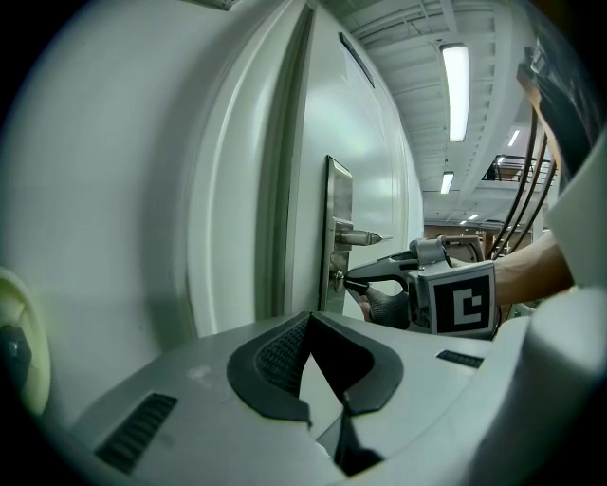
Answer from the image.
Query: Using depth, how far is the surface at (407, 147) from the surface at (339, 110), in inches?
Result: 53.6 in.
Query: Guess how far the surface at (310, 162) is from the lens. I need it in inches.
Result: 6.9 in.
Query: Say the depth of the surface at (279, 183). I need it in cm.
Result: 16.3 cm.
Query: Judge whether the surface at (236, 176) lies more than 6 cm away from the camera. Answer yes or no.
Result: Yes.
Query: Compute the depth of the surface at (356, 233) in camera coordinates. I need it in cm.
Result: 20.9 cm.
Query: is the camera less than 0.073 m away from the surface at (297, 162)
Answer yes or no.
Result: No.
